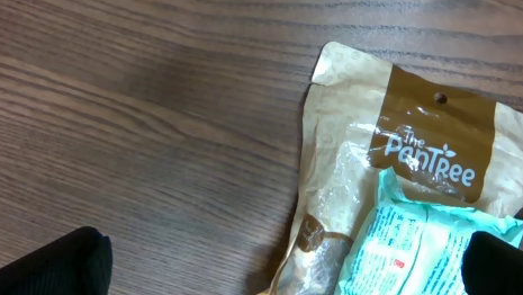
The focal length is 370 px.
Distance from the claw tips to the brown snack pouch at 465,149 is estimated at 16 cm.
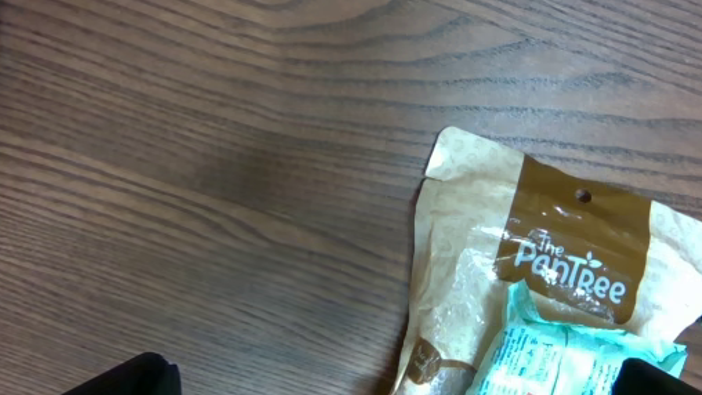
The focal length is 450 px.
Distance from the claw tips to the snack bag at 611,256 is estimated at 16 cm.
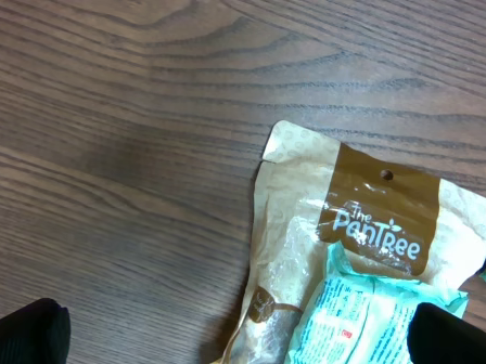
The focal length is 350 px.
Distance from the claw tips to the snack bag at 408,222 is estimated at 16 cm.
